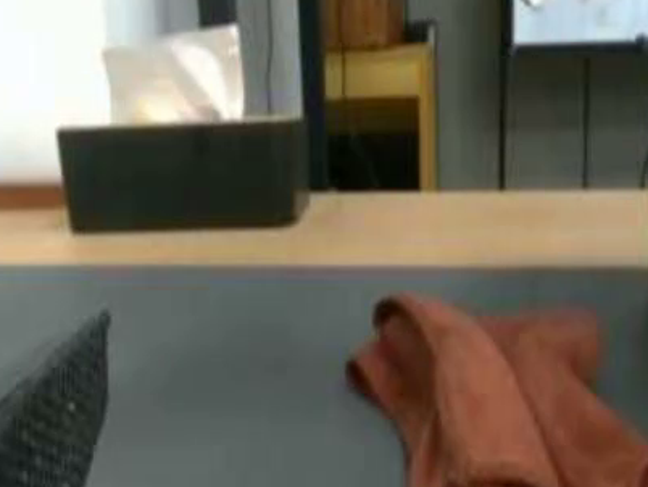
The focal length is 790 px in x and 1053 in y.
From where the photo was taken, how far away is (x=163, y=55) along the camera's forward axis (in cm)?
78.4

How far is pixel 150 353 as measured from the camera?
19.46 inches

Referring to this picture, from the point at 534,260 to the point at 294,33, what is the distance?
851mm

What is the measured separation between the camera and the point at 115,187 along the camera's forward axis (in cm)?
79.1

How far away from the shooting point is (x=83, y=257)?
0.715 m

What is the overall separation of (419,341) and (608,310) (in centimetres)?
18.6

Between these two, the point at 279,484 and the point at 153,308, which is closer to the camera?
the point at 279,484

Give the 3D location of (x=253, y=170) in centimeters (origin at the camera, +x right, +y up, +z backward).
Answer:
(-6.6, 5.1, -76.3)

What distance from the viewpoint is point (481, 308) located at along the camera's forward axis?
52.0 cm

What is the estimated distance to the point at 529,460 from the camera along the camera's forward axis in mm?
273

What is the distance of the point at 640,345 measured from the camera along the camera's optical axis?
44.6cm

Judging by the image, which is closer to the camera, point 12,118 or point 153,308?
point 153,308

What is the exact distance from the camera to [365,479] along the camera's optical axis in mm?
344

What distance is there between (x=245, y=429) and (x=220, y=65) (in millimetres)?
448

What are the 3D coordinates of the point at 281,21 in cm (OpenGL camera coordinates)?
(-6.9, 27.3, -132.7)

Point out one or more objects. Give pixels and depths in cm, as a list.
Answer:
- towel (518, 457): 27.3 cm
- black tissue box (179, 174): 77.7 cm

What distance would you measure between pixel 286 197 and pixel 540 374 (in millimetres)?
466

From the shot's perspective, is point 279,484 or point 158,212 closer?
point 279,484
